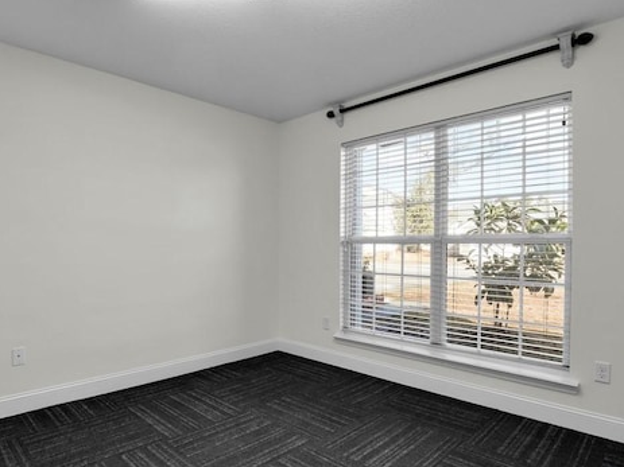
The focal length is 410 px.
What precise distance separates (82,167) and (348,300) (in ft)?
8.47

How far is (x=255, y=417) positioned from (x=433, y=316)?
1.63 metres

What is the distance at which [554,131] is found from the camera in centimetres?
287

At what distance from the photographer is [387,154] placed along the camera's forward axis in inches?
146

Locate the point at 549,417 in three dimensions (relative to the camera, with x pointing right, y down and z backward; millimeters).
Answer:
(1530, 1205, -2738)

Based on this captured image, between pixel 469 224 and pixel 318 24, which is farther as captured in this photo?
pixel 469 224

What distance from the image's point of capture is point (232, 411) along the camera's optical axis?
278 cm

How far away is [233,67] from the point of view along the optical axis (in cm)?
310

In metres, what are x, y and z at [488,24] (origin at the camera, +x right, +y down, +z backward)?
(1.06, -1.27, -2.63)

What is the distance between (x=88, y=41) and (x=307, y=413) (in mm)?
2928

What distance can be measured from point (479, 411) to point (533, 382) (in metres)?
0.41

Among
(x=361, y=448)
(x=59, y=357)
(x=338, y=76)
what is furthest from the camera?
(x=338, y=76)

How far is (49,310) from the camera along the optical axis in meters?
2.76

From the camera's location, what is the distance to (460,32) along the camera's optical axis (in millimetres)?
2713

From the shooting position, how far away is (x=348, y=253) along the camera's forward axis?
3975mm

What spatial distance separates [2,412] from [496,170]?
3797 mm

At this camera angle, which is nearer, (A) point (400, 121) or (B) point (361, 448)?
(B) point (361, 448)

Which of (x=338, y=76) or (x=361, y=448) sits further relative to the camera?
(x=338, y=76)

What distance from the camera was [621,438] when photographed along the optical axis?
2.50 metres

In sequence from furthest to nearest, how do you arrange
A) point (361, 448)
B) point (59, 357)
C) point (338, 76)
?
point (338, 76), point (59, 357), point (361, 448)

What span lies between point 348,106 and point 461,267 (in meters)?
1.78

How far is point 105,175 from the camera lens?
10.1ft

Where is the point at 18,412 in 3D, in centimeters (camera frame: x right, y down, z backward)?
(-200, 122, -256)
